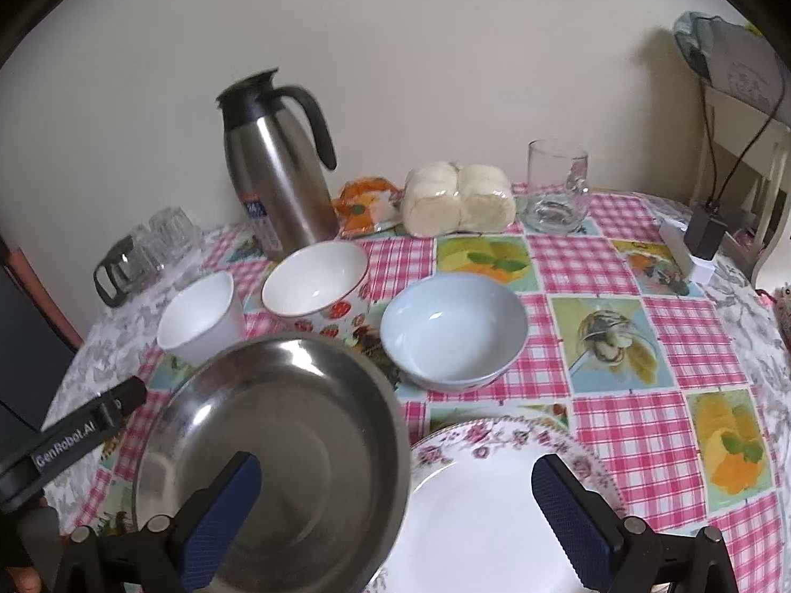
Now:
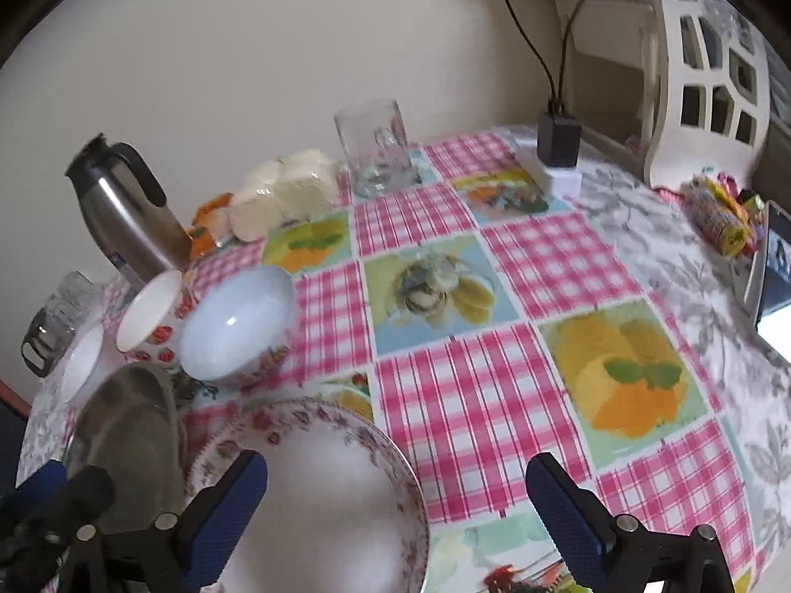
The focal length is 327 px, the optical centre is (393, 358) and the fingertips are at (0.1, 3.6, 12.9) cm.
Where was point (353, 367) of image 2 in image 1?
[552, 397]
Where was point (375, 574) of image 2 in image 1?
[565, 583]
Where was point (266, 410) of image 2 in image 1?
[488, 424]
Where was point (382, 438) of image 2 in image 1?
[600, 468]
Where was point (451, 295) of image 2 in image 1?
[627, 353]
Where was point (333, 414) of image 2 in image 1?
[556, 440]
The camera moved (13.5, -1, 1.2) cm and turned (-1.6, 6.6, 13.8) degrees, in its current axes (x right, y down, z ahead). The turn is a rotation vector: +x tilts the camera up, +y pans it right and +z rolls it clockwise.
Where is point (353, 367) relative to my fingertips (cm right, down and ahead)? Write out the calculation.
In image 1: (552, 397)
Lens distortion: too large to triangulate
Depth: about 24.7 cm
Right of the camera = (x - centre x) * depth / focal length = (353 - 393) * 24.7 / 327 = -3.0 cm
Down from the camera = (y - centre y) * depth / focal length = (367 - 358) * 24.7 / 327 = 0.7 cm
From the fingertips = (right, down, depth) - fingertips = (-3.0, 0.7, 24.7) - (0.1, 3.6, 12.9) = (-3.1, -2.9, 11.8) cm
Between the fingers? no
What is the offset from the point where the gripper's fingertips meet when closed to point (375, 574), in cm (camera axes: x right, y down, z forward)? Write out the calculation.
In image 1: (565, 583)
Lens distortion: too large to triangulate
Depth: about 16.0 cm
Right of the camera: about -1.0 cm
Down from the camera: about 12.5 cm
From the fingertips = (right, down, depth) - fingertips = (-1.0, 12.5, 16.0) - (0.1, 3.6, 12.9) = (-1.1, 8.9, 3.1) cm
Between the fingers? no
